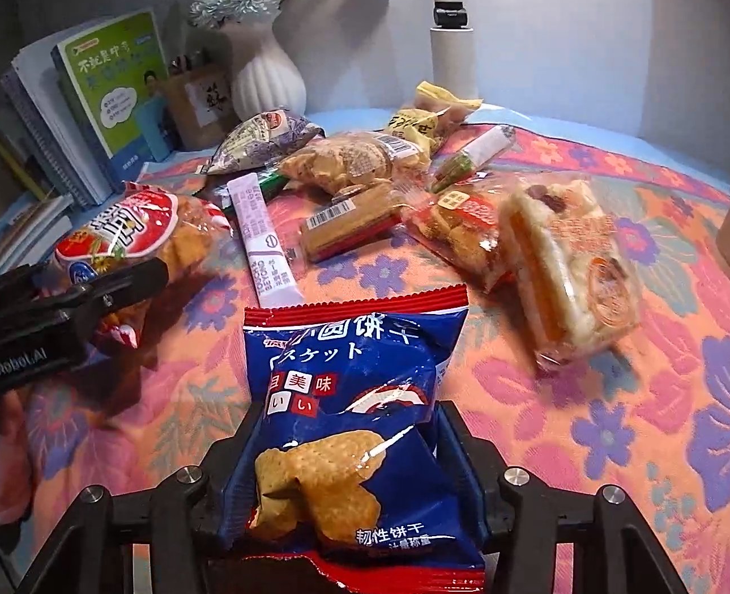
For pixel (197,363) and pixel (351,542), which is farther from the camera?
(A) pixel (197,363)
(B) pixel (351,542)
(A)
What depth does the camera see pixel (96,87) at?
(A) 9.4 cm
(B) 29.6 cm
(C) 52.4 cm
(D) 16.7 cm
(B)
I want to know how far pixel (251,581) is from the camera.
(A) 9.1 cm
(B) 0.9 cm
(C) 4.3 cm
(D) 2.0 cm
(A)
